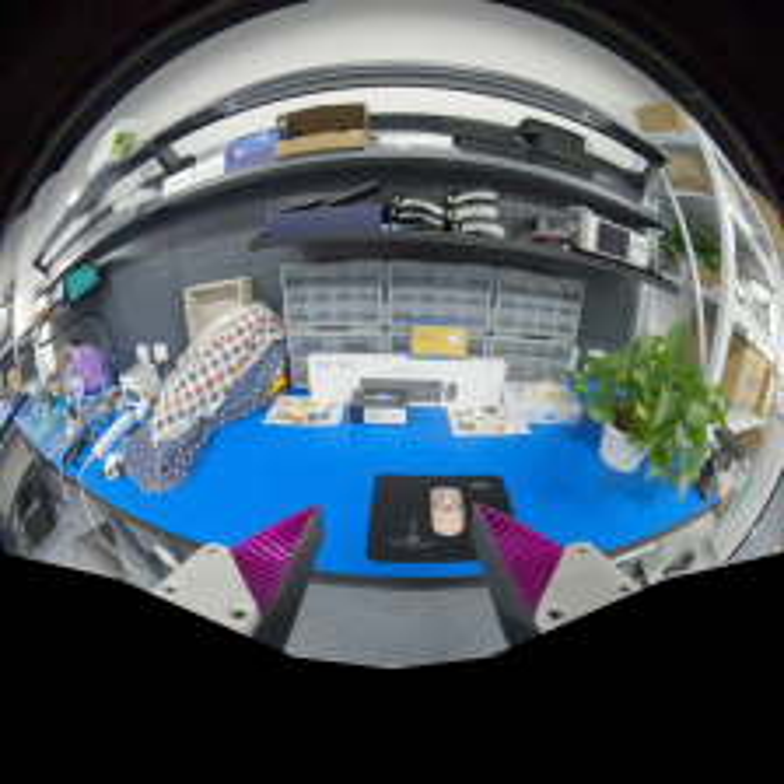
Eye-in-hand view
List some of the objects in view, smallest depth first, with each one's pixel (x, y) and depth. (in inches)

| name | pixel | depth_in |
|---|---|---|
| black mouse pad | [400, 530] | 19.0 |
| pink computer mouse | [446, 505] | 19.8 |
| patterned cloth | [155, 467] | 21.8 |
| patterned cloth | [222, 355] | 28.8 |
| small black box | [369, 404] | 30.2 |
| yellow box | [425, 341] | 30.5 |
| sticker sheet | [467, 421] | 31.1 |
| sticker sheet | [302, 411] | 32.8 |
| woven storage basket | [204, 302] | 37.5 |

